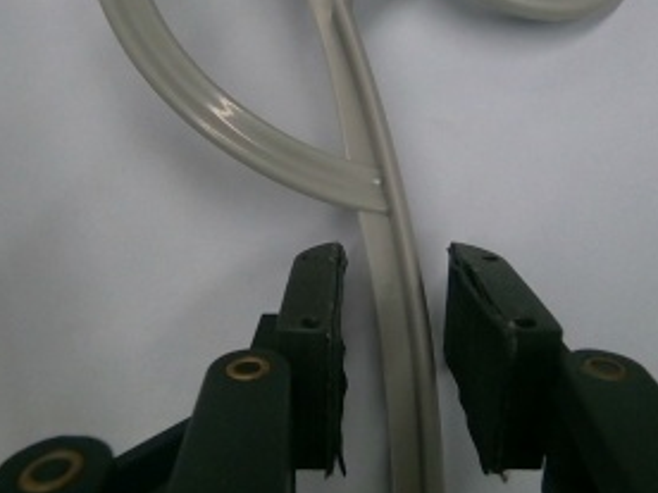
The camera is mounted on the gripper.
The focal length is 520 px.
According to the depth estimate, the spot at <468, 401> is 8.1 cm from the camera.
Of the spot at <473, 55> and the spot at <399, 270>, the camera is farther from the spot at <473, 55>.
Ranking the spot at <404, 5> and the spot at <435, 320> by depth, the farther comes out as the spot at <404, 5>.
